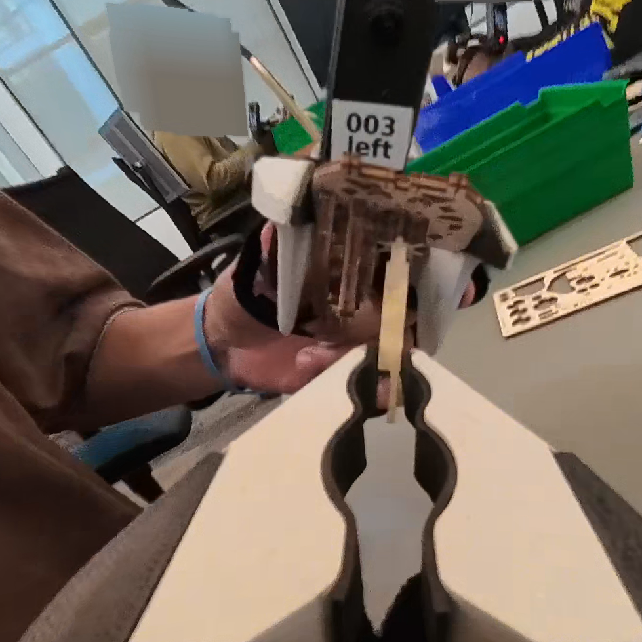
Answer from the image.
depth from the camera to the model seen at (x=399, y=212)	14.0 centimeters
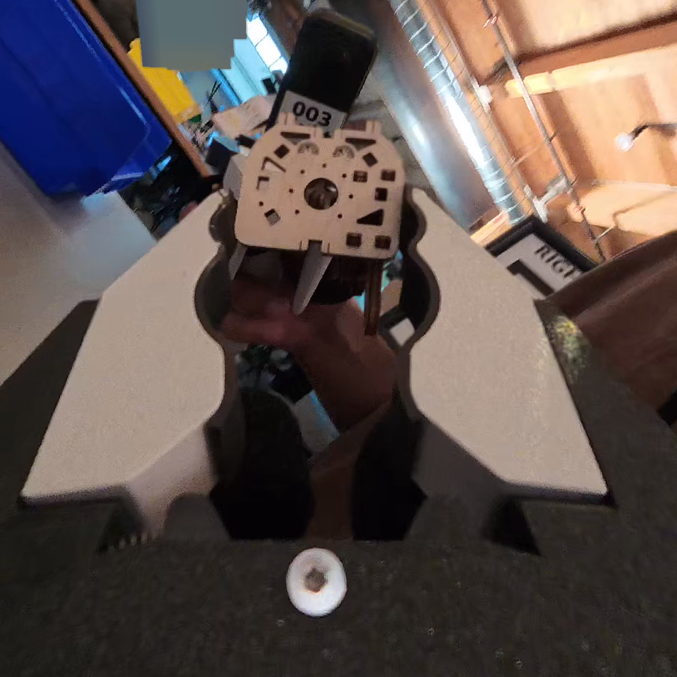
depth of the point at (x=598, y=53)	290.8 centimeters
